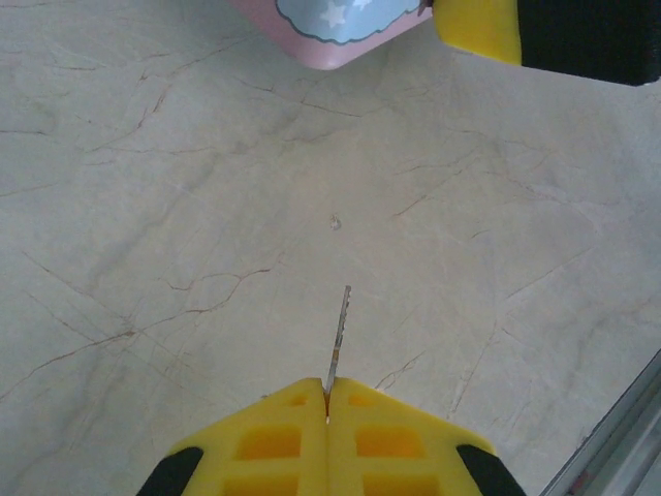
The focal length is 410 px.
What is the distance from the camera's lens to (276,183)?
0.532 feet

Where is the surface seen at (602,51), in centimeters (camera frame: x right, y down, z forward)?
(7.8, -5.5, 11.2)

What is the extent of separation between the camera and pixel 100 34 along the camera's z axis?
0.456 feet

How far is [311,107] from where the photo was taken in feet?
0.584

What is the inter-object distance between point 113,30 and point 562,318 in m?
0.266

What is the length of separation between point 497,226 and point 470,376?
85 millimetres

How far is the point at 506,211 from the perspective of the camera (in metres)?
0.233

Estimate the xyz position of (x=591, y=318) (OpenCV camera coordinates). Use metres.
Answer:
(0.170, 0.044, 0.256)

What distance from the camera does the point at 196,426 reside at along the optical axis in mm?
130

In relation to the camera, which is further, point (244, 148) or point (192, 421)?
point (244, 148)

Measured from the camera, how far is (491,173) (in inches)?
9.16

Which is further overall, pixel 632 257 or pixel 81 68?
pixel 632 257

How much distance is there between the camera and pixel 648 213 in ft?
1.068

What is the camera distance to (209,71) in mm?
157

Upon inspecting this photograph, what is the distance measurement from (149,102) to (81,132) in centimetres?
2.5

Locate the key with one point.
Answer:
[340, 333]

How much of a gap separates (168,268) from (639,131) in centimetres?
40.4

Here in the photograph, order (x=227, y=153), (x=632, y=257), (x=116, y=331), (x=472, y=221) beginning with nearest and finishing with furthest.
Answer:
1. (x=116, y=331)
2. (x=227, y=153)
3. (x=472, y=221)
4. (x=632, y=257)
